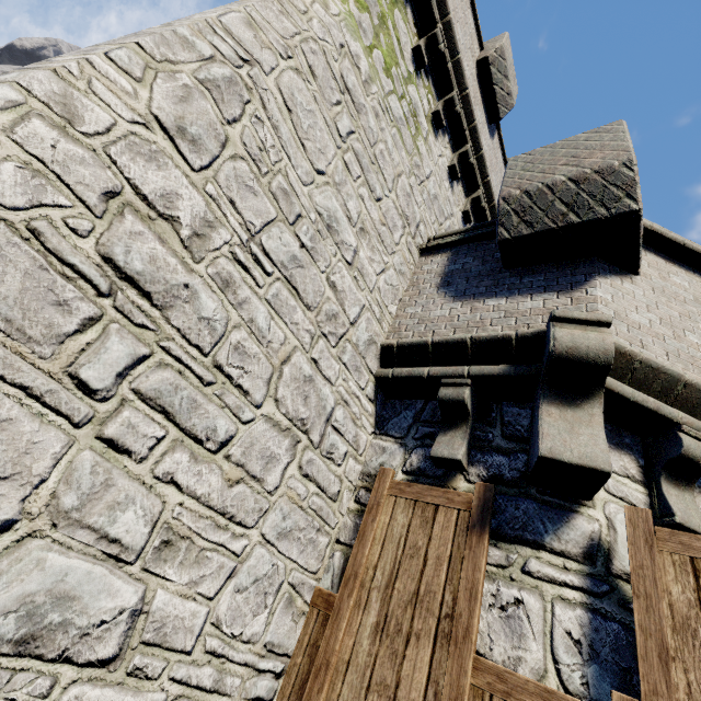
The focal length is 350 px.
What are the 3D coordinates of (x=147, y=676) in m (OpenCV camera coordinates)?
(-1.19, 1.91, 2.05)

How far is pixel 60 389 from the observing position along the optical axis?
5.91 feet

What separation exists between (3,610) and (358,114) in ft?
17.1

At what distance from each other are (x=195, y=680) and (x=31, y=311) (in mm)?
2475

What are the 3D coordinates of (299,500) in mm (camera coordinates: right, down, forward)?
(-457, 1341, 3143)

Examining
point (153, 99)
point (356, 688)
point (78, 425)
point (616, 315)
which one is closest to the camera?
point (78, 425)

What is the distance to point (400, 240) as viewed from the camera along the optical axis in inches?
200

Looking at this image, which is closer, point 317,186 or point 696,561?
point 696,561

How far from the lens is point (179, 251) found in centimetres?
236

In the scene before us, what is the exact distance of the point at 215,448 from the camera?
2.49 meters

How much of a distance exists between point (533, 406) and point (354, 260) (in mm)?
2446

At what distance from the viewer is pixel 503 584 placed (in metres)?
2.65

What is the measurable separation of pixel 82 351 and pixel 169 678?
2.06 m

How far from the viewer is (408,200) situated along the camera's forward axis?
5.38 m

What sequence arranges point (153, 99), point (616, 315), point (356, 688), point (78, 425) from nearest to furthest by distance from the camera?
1. point (78, 425)
2. point (153, 99)
3. point (356, 688)
4. point (616, 315)

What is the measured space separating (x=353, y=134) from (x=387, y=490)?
4089mm

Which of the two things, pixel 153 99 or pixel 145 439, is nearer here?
pixel 145 439

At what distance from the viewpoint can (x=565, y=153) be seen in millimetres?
4391

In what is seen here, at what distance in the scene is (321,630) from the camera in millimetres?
2994

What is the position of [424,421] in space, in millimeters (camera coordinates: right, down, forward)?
(845, 807, 4004)

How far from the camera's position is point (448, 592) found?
2756 mm

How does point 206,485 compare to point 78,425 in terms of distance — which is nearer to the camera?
point 78,425

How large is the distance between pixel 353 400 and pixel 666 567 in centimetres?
274
